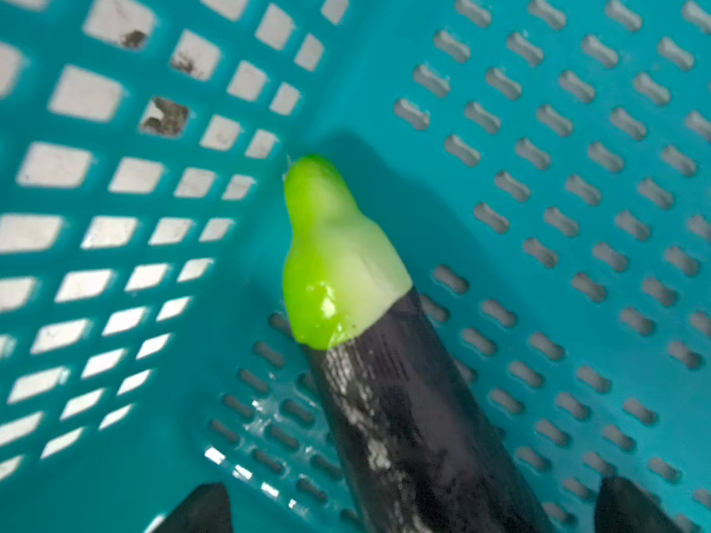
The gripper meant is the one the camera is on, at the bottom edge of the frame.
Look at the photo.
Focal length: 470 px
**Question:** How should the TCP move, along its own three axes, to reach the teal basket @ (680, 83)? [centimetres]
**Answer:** right 6.8 cm / up 6.8 cm / forward 5.5 cm

